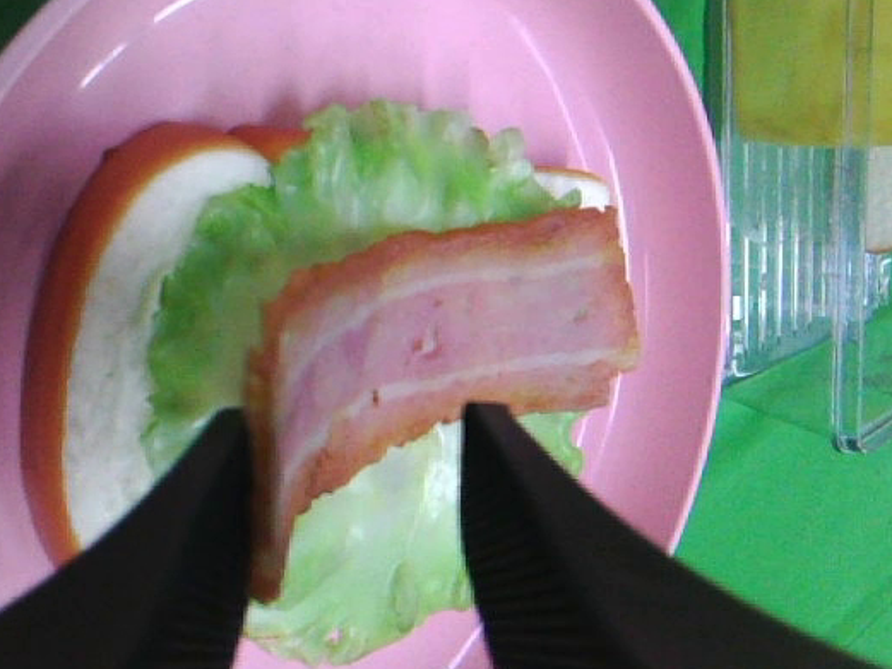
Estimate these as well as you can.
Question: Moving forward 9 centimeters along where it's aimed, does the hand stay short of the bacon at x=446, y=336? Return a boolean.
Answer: false

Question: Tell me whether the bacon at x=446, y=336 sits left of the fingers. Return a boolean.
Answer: false

